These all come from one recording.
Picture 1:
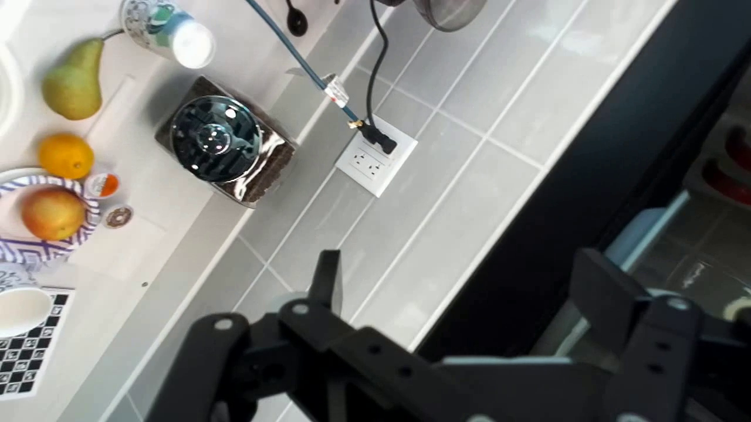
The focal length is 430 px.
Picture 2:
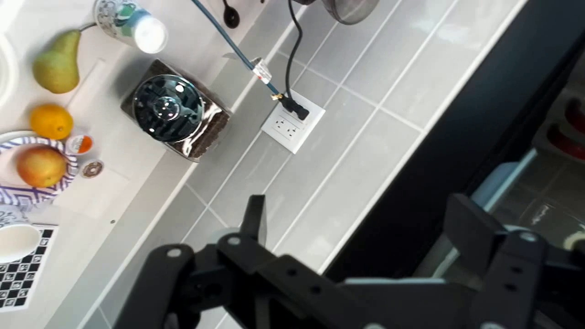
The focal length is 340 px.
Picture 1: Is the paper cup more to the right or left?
left
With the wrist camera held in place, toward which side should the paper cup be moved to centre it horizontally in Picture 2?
right
